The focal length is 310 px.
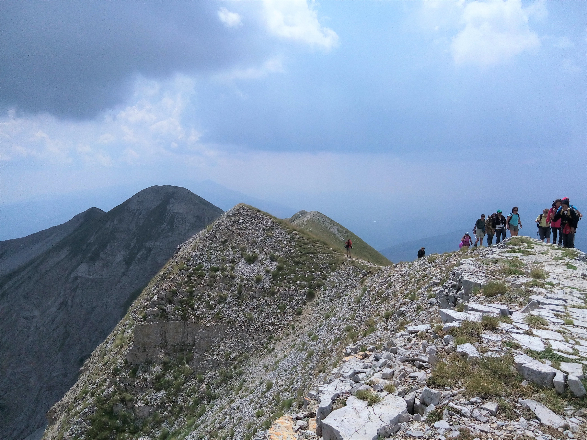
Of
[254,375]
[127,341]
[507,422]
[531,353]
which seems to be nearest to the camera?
[507,422]

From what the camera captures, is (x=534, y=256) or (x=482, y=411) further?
(x=534, y=256)

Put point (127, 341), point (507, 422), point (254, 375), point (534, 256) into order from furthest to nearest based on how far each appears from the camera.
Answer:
point (127, 341)
point (254, 375)
point (534, 256)
point (507, 422)

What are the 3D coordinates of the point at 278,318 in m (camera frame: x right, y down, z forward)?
(-1.35, 9.12, 28.52)

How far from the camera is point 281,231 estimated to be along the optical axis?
38.6m

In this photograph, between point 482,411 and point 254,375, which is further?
point 254,375

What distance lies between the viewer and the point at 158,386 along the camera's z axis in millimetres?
26094

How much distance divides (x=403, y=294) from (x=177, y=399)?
20.0 meters

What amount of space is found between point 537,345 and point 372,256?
45.5 meters

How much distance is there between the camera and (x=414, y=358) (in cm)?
960

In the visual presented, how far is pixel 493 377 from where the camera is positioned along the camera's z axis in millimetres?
7848

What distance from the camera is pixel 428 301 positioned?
51.1 feet

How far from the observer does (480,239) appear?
982 inches

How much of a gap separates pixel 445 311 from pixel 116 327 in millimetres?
37119

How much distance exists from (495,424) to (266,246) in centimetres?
3036

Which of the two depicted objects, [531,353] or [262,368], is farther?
[262,368]

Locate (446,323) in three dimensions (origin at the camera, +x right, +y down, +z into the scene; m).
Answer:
(5.30, 3.59, 10.64)

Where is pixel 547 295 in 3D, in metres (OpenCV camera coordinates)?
(9.94, 2.96, 12.06)

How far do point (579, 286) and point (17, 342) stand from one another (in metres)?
109

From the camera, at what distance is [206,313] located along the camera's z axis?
2953 cm

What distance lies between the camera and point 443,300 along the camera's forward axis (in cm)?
1470

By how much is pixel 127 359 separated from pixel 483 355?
95.6 ft

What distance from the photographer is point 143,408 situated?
24.9m
